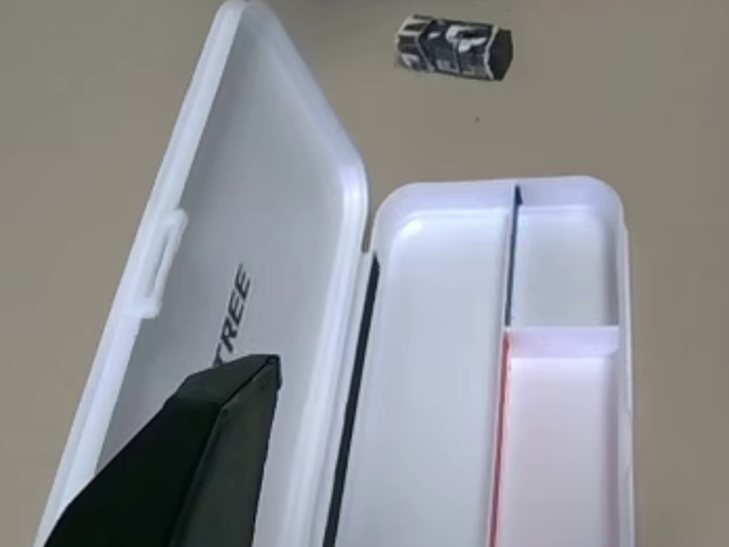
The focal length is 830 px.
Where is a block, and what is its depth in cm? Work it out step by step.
Location: (457, 49)
Opposite edges: (396, 41), (512, 55)
Span in the image = sqrt((512 - 396)^2 + (55 - 41)^2) = 117 px
Physical span: about 4.8 cm
Depth = focal length * physical span / span in the image = 830 * 4.8 / 117 = 34.1 cm
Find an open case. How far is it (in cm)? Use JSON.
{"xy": [562, 497], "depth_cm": 23.7}
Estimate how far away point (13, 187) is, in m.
0.354
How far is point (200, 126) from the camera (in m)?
0.210
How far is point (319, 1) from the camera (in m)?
0.384
